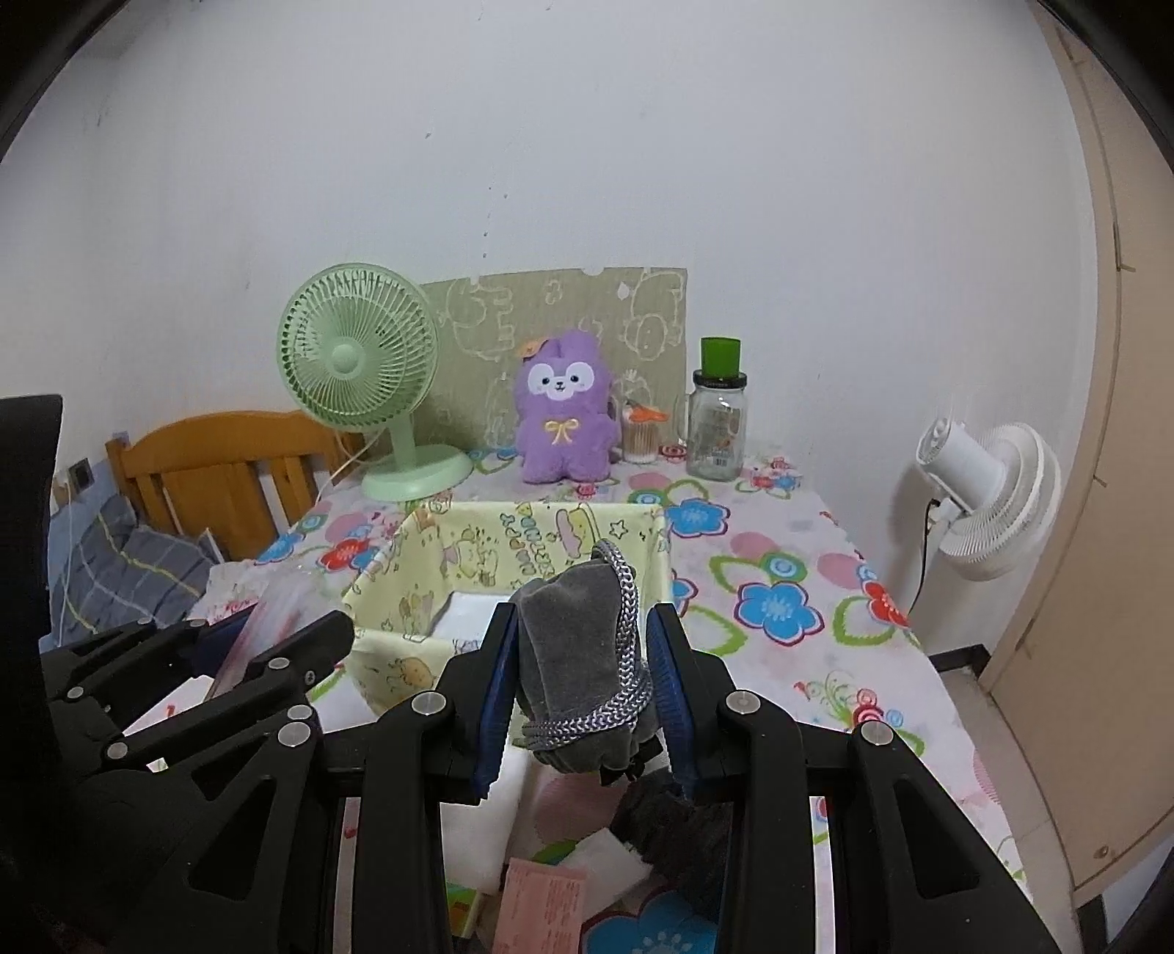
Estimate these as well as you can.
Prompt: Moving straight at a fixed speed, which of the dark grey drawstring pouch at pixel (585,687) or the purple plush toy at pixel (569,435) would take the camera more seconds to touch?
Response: The purple plush toy

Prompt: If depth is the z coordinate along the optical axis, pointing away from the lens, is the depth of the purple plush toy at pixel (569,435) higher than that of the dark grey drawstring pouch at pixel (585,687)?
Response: Yes

